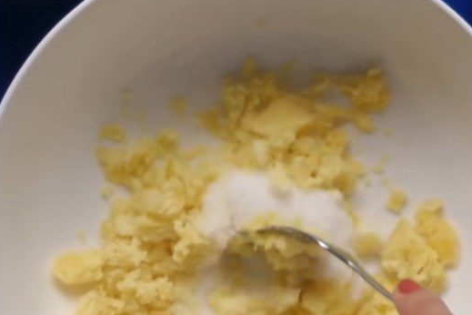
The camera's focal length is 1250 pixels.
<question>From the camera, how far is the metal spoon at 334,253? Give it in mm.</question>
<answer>488</answer>
